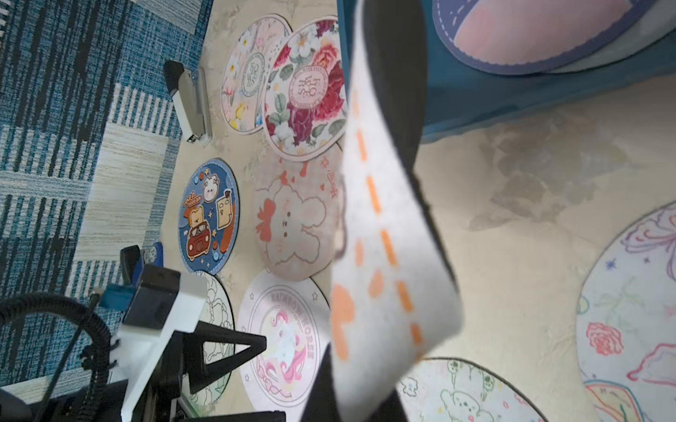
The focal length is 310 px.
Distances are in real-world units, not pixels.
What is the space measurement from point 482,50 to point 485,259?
0.170 metres

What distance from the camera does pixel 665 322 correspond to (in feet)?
0.627

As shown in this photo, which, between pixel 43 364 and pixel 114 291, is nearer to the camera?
pixel 114 291

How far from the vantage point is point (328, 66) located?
38.5 centimetres

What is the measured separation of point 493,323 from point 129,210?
0.701 meters

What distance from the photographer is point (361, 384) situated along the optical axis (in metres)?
0.078

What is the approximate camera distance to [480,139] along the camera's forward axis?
26.7cm

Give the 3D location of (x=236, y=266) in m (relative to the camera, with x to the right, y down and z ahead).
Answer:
(-0.149, 0.074, 0.477)

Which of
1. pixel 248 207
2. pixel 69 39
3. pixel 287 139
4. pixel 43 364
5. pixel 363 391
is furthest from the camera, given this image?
pixel 43 364

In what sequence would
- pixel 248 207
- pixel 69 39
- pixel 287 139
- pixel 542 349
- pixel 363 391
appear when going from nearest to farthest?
pixel 363 391
pixel 542 349
pixel 287 139
pixel 248 207
pixel 69 39

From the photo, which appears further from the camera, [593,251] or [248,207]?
[248,207]

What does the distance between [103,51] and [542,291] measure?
74.2cm

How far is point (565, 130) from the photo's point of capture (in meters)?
0.228

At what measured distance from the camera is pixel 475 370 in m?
0.260

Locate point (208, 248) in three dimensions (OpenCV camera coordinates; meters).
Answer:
(-0.209, 0.054, 0.523)

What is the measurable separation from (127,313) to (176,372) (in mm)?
72

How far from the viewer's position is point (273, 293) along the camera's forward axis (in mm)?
420

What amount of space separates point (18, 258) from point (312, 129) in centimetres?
57.3

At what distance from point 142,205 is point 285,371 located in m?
0.495

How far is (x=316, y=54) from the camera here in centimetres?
39.9

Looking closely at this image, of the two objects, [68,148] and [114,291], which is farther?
[68,148]

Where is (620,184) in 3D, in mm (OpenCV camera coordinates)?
(197, -18, 207)

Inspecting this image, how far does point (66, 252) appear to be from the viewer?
0.616 metres
